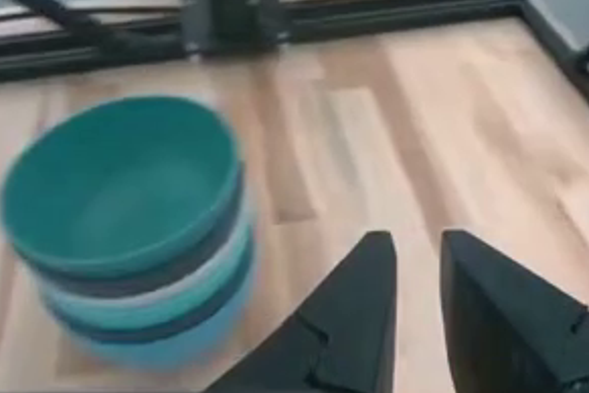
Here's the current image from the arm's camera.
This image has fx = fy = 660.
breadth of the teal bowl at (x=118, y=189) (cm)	14.5
